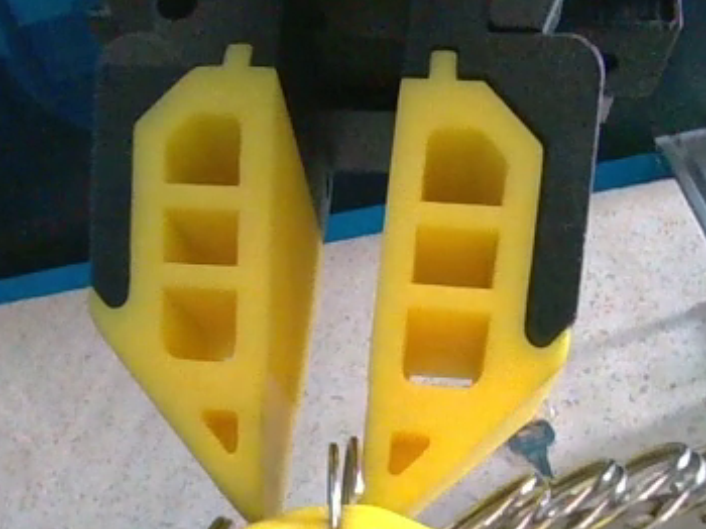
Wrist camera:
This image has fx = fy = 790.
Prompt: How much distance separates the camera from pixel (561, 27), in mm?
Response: approximately 130mm

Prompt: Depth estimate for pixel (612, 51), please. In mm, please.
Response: approximately 132mm

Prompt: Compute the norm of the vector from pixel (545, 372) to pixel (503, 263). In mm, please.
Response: approximately 15mm

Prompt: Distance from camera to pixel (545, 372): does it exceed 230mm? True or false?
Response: false

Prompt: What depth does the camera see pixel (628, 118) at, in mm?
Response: approximately 660mm

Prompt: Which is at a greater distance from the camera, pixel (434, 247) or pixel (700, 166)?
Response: pixel (700, 166)

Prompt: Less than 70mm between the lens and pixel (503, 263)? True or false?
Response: false

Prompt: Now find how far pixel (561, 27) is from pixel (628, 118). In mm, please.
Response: approximately 571mm

